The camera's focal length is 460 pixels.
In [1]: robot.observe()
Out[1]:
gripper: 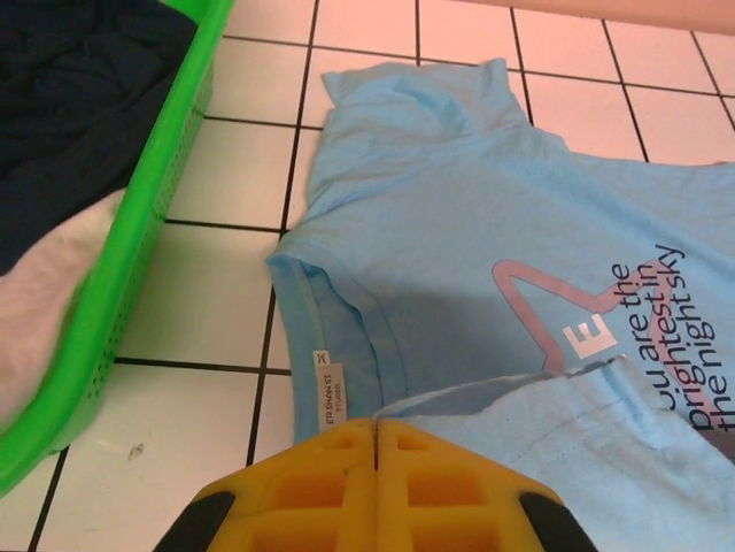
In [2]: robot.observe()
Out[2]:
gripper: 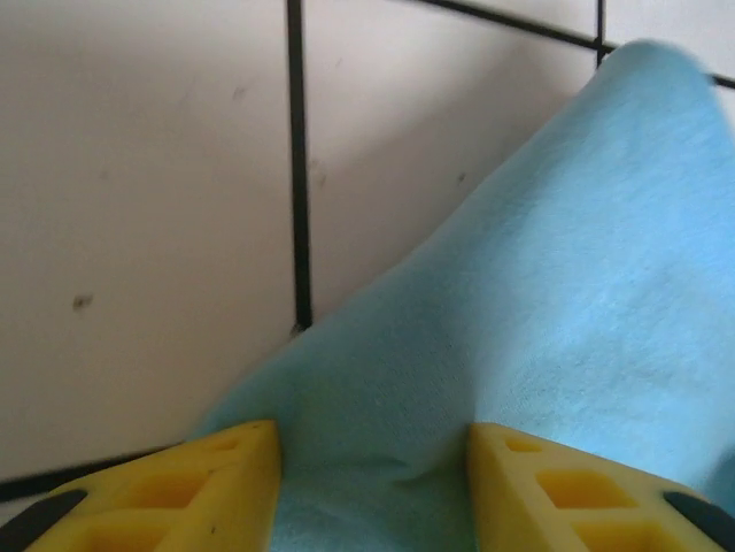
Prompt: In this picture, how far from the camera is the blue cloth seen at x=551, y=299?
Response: 10 cm

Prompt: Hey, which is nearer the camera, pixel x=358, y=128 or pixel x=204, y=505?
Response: pixel x=204, y=505

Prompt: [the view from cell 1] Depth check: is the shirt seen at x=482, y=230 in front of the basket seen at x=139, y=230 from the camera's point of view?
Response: no

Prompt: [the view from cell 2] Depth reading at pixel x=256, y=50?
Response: 9 cm

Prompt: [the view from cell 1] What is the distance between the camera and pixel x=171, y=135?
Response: 23 cm

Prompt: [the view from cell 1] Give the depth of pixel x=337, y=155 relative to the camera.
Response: 35 cm

